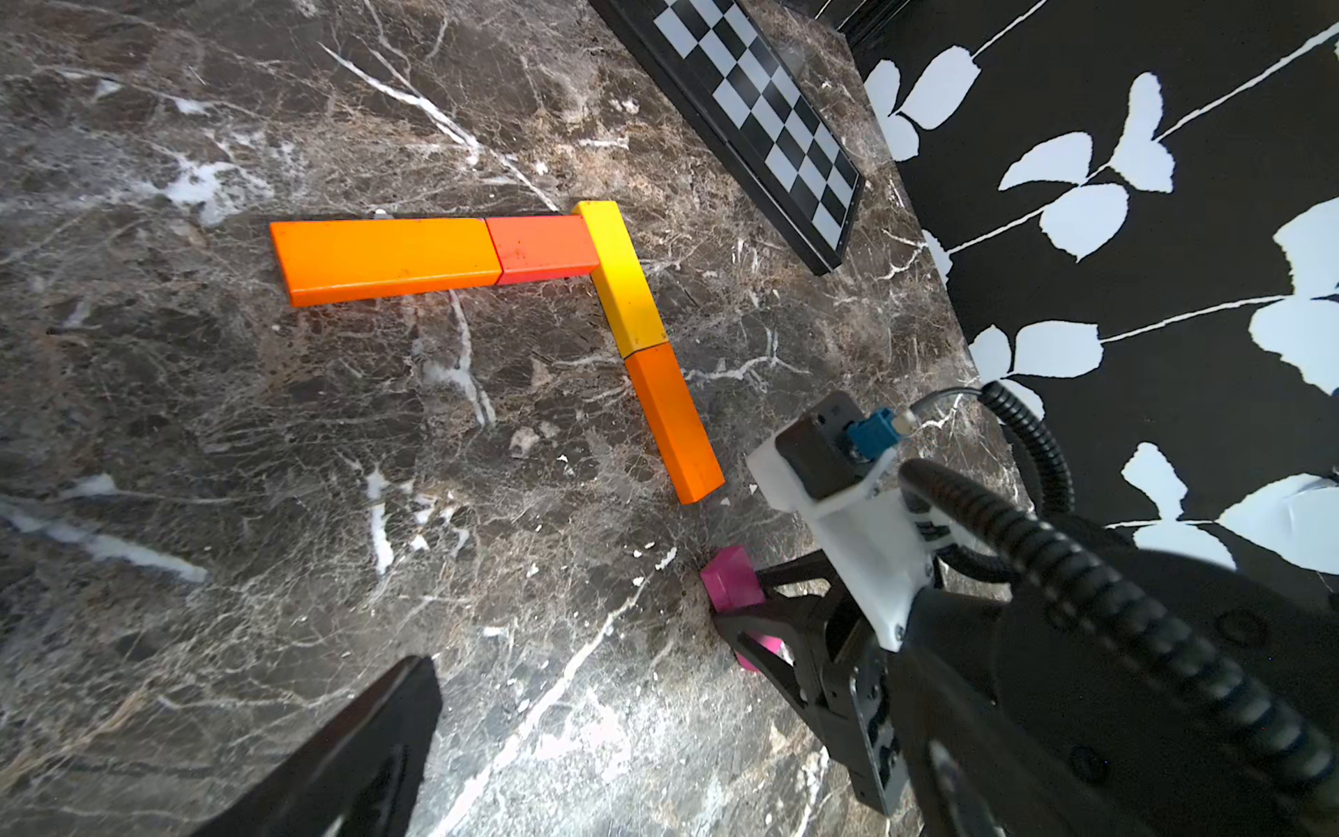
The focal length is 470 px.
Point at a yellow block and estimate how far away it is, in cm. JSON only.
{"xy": [621, 280], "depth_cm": 28.4}
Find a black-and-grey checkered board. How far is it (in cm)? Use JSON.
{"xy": [699, 36], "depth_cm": 37.7}
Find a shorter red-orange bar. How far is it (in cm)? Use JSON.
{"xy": [653, 364], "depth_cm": 28.3}
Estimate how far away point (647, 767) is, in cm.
23.2
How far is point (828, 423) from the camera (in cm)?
18.8
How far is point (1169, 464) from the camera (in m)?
0.551
